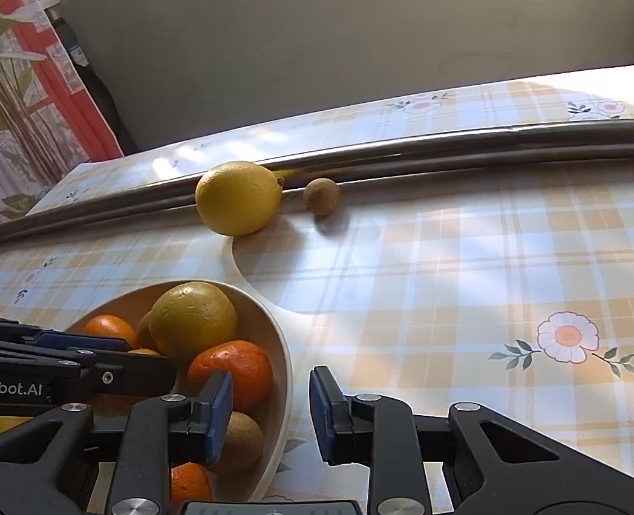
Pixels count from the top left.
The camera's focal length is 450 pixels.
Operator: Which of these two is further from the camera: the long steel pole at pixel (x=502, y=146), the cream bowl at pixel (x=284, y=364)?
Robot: long steel pole
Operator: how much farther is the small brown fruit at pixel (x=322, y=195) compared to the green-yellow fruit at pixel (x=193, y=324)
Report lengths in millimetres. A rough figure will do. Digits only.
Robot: 100
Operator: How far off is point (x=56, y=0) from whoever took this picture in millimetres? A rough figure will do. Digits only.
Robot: 1398
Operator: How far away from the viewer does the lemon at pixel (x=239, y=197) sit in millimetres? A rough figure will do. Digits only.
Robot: 309
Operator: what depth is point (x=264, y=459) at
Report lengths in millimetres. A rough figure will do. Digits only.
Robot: 169
